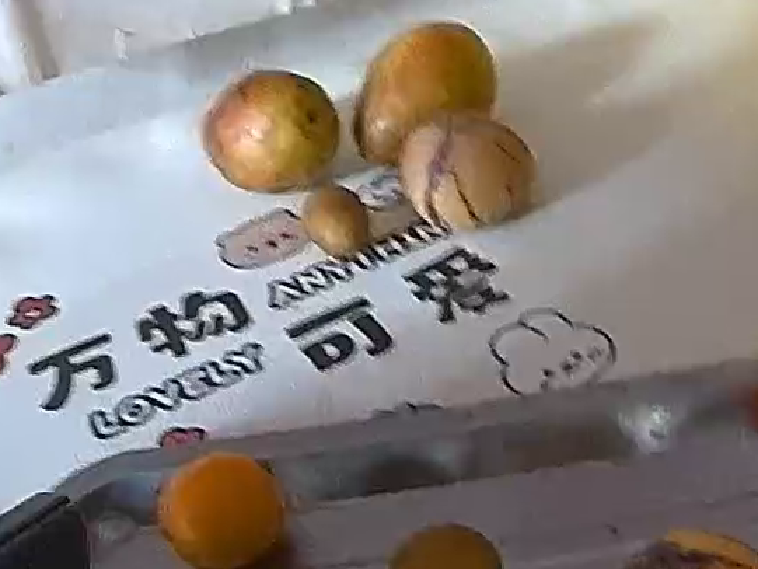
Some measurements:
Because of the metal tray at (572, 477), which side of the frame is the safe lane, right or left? left
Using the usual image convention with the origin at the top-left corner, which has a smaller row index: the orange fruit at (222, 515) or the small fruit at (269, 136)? the small fruit
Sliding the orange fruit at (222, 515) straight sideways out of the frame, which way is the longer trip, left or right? right
